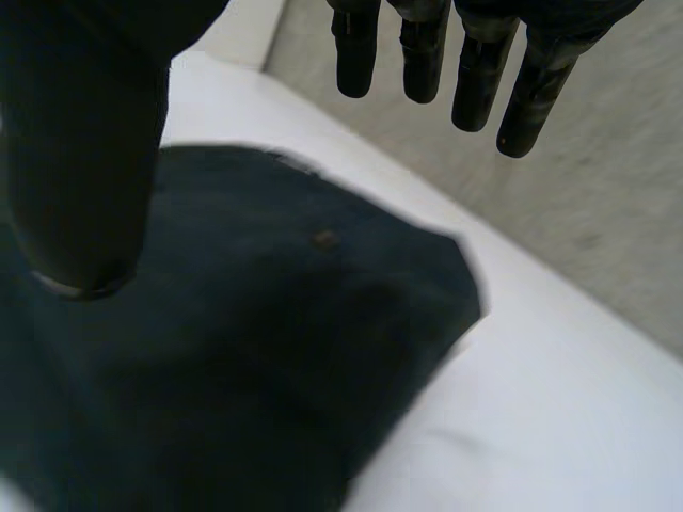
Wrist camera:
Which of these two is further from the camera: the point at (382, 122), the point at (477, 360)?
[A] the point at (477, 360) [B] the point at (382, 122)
B
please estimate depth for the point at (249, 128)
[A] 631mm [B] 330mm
A
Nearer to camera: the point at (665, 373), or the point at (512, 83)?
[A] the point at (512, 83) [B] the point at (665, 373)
B
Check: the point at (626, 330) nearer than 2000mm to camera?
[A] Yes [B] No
A
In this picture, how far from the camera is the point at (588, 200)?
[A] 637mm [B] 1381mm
A
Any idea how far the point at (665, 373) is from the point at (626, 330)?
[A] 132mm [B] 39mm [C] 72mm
C
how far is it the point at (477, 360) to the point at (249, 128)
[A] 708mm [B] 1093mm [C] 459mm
C
